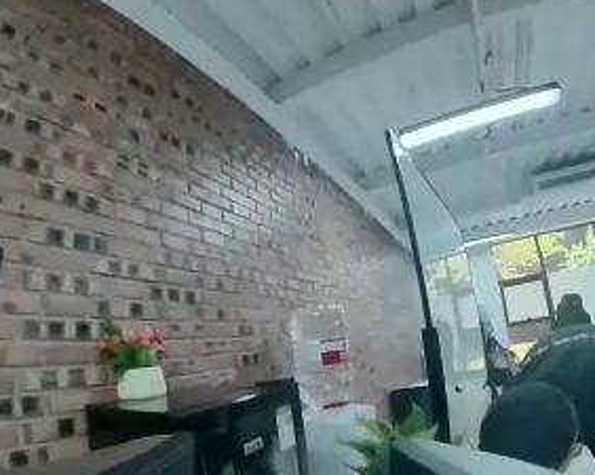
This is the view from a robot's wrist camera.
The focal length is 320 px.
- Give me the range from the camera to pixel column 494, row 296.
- 420.4 centimeters from the camera.
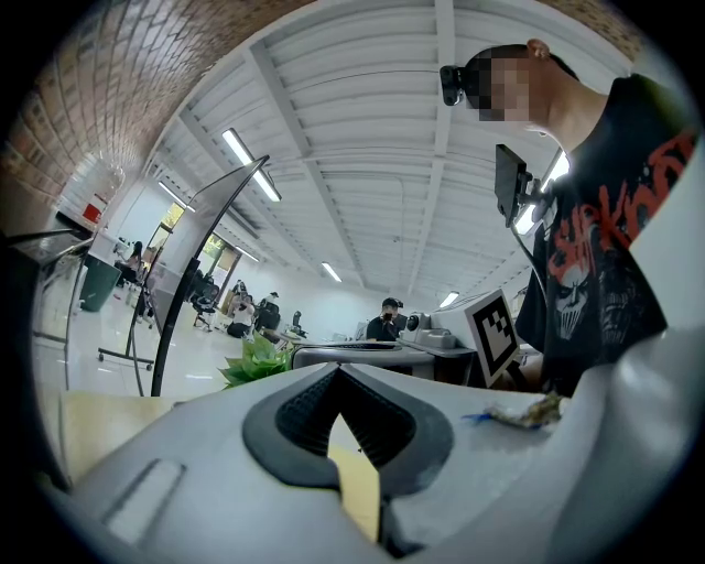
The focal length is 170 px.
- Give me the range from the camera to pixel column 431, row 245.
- 271.9 centimeters from the camera.
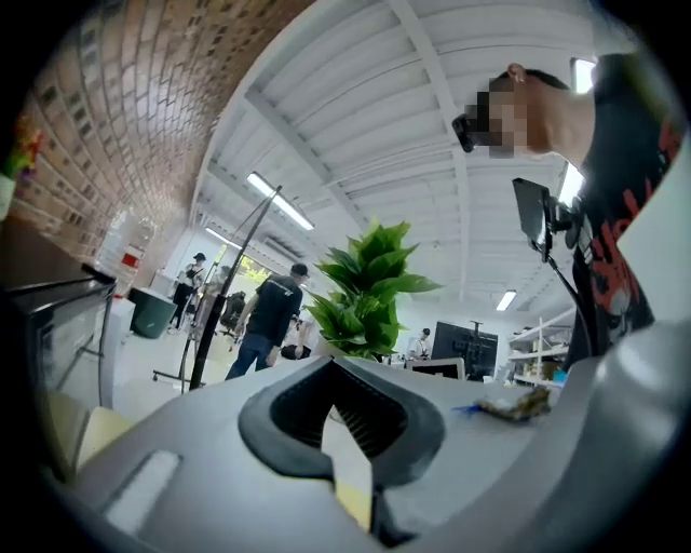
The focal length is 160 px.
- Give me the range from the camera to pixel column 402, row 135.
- 127.4 centimeters from the camera.
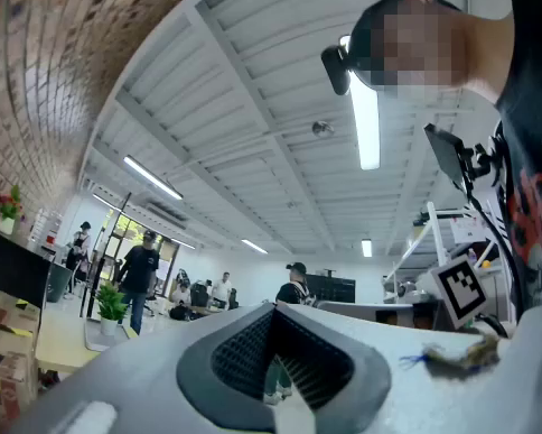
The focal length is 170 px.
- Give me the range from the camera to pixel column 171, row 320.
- 355.3 centimeters from the camera.
